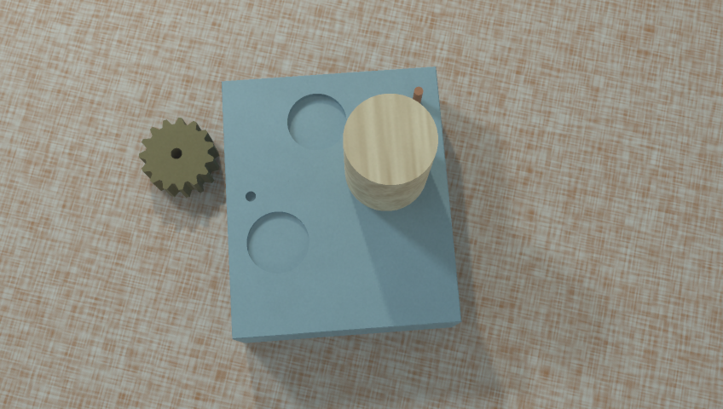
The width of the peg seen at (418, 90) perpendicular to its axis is 0.5 centimetres.
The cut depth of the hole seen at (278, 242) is 0.3 centimetres.
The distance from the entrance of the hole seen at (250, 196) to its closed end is 0.4 centimetres.
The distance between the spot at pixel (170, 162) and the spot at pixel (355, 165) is 15.5 centimetres.
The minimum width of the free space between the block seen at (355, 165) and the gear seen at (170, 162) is 1.1 centimetres.
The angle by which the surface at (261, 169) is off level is 0 degrees.
